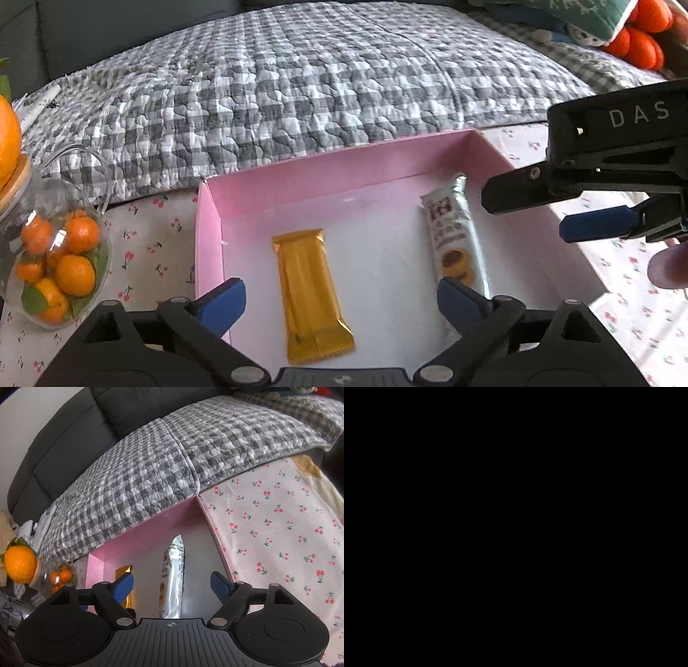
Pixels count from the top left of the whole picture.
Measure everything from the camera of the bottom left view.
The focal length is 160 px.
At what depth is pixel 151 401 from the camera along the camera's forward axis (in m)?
0.478

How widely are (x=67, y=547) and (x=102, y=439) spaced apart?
0.537 m

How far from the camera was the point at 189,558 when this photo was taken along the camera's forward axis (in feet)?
0.808

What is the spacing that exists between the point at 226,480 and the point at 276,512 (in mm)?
110

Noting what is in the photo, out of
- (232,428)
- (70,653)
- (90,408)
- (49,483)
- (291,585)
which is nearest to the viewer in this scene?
(70,653)

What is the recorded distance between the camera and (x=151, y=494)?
0.294 m

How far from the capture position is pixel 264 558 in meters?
0.189

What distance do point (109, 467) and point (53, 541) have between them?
12.17 inches

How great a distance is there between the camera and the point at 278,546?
18.6 centimetres

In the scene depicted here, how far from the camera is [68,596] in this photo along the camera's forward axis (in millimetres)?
73

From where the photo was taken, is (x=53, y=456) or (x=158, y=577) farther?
(x=53, y=456)

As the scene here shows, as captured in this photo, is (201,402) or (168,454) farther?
(201,402)

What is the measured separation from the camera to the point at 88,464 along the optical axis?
66.2 centimetres

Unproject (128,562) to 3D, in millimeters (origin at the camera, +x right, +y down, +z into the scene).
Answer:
(-86, 51, 302)

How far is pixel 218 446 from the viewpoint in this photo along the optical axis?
0.854 feet

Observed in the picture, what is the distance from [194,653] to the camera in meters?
0.041

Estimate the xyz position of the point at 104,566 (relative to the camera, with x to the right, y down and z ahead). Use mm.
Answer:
(-150, 67, 329)

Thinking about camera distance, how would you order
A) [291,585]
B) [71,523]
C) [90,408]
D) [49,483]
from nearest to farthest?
[291,585] < [71,523] < [90,408] < [49,483]

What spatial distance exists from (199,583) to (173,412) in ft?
2.091

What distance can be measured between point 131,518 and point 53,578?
0.266m

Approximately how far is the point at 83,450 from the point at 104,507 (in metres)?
0.537

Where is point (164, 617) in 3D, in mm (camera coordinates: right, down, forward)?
(-10, 102, 183)
